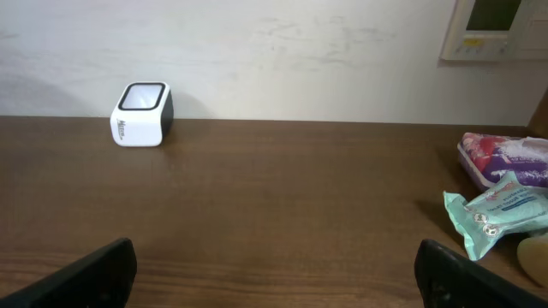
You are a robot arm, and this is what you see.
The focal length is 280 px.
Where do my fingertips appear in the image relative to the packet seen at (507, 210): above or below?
below
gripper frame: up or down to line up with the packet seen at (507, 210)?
down
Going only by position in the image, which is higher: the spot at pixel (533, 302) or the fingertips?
the fingertips
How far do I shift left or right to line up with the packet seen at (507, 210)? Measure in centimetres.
right by 25.9 centimetres
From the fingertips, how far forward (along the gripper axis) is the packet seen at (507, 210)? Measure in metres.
approx. 0.180 metres
